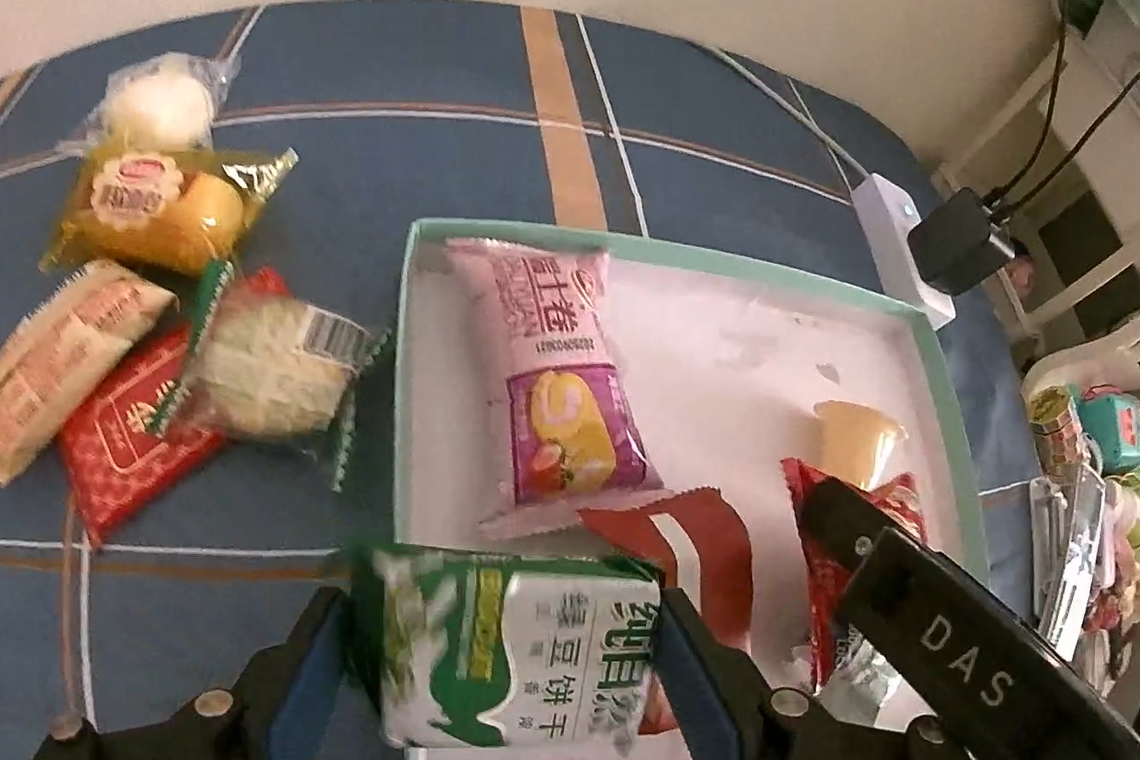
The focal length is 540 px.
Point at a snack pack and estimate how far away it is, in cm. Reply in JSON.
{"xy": [569, 448], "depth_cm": 16.4}
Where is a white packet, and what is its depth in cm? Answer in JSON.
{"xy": [166, 101], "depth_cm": 17.8}
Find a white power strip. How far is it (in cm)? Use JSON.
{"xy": [885, 207], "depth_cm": 26.6}
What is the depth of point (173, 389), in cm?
15.5
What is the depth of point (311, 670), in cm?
8.4
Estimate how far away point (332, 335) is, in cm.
17.1
